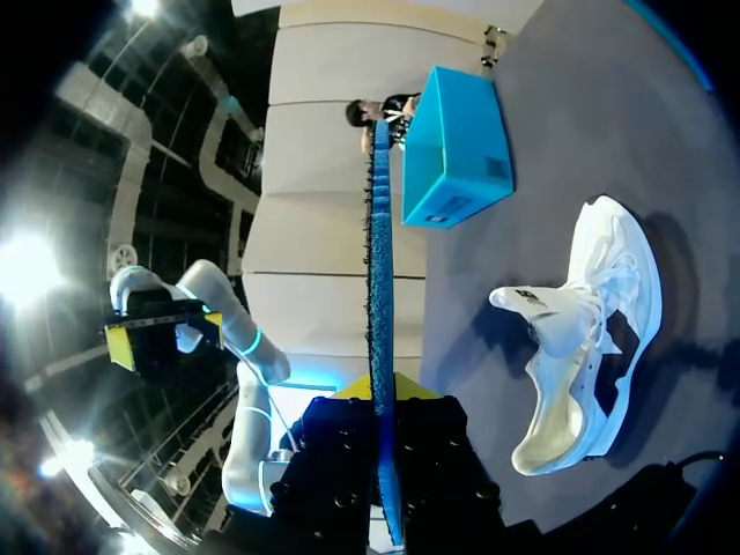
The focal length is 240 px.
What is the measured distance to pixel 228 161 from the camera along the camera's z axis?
372.8 centimetres

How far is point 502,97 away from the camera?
357 mm

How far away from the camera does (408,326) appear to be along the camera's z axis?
6.124 feet

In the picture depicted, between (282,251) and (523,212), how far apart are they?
1.611 meters

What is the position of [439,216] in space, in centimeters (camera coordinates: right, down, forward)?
(13.8, -17.2, 59.4)

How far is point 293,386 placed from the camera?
5.980 feet

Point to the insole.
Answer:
[378, 290]

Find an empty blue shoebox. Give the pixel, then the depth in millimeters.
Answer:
[457,149], 360 millimeters

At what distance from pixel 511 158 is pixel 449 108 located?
153 mm

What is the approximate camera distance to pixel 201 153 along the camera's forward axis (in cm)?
294.6

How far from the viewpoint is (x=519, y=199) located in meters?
0.368

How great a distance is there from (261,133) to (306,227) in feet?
14.456

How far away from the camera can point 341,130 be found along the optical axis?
1615 mm

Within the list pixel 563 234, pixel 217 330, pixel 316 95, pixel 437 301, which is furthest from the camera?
pixel 316 95

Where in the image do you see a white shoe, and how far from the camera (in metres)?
(589, 337), 0.138 metres

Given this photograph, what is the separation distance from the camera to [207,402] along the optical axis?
11.603 ft

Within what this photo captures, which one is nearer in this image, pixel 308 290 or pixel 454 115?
pixel 454 115

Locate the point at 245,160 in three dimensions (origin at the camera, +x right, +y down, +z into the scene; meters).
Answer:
(-3.121, -2.767, 4.256)

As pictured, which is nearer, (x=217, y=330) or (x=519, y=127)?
(x=217, y=330)

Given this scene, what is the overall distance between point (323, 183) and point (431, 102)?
1.484 metres
